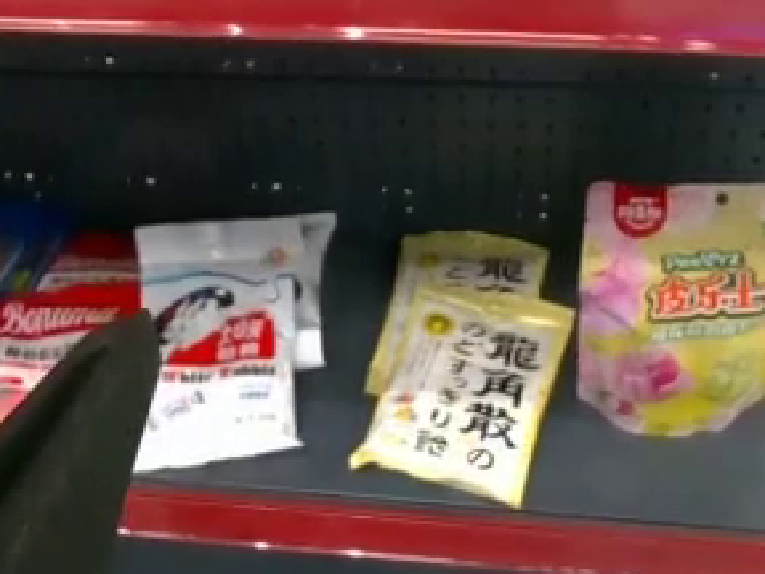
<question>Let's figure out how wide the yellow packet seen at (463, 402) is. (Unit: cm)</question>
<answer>12 cm.</answer>
